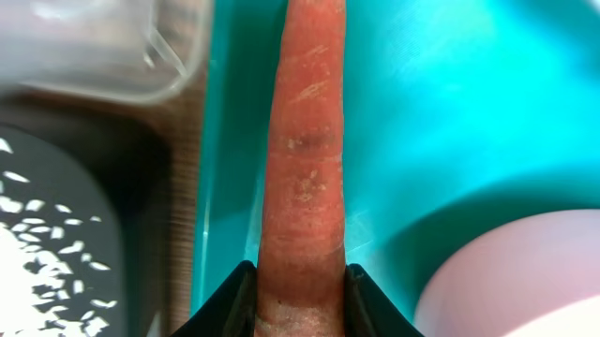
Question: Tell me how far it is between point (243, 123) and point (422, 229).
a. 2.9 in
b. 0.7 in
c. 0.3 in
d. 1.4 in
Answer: a

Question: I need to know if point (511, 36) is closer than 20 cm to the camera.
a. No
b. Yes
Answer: b

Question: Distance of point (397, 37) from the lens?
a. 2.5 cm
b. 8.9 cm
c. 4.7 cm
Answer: b

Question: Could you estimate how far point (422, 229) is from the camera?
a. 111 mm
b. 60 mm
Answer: a

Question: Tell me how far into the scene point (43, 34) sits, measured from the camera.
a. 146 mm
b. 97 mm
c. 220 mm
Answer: b

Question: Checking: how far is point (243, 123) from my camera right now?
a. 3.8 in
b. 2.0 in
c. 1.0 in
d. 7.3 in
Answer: a

